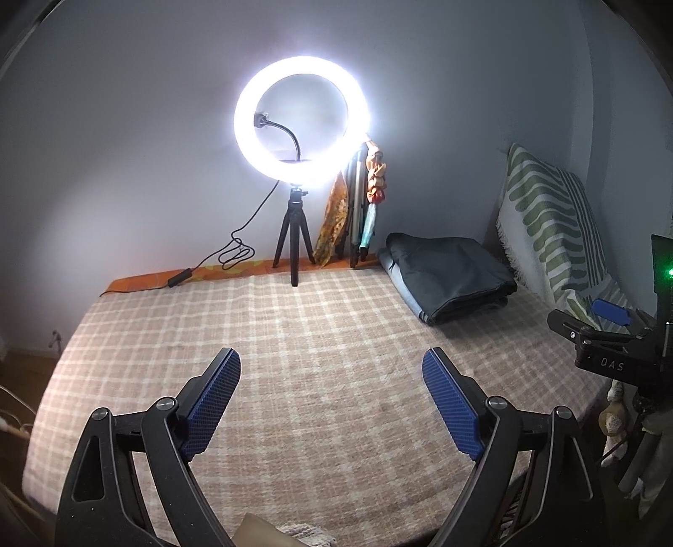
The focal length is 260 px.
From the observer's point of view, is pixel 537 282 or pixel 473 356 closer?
pixel 473 356

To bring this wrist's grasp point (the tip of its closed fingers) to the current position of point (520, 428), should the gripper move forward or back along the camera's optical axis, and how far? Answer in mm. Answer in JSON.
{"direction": "back", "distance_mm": 79}

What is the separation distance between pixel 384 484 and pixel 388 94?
2.339ft

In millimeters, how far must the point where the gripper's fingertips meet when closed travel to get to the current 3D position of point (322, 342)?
281

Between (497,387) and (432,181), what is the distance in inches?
21.35

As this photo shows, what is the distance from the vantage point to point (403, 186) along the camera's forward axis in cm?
62.7

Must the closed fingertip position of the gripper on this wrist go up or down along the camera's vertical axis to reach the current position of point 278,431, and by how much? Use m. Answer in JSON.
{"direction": "down", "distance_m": 0.145}

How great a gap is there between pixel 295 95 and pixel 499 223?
0.701m

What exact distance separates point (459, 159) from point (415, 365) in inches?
22.96

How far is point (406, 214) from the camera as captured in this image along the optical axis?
0.674 m

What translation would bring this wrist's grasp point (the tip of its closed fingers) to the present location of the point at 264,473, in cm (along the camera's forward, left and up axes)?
(8.2, 7.3, -17.4)

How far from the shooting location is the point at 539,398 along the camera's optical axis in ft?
0.932

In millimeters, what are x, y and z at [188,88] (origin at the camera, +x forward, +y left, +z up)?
(363, 297, 394)

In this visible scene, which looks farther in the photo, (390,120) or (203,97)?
(390,120)

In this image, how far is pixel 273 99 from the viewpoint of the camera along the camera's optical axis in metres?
0.390

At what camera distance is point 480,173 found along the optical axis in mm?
655

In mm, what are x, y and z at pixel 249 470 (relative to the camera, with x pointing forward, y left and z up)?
(213, 90, -208)

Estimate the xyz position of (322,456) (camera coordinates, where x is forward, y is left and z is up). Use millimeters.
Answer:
(238, 10, -198)

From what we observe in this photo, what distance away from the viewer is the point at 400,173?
60.7 centimetres

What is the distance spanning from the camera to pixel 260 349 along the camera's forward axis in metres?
0.377

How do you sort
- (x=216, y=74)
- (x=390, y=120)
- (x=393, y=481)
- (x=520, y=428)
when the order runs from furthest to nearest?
(x=390, y=120)
(x=216, y=74)
(x=393, y=481)
(x=520, y=428)

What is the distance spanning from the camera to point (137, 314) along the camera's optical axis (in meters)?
0.421

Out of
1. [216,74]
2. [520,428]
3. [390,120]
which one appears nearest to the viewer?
[520,428]

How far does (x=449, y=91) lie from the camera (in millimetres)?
496

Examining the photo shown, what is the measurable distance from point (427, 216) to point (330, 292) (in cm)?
38.4

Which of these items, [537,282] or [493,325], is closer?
[493,325]

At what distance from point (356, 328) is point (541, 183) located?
712 millimetres
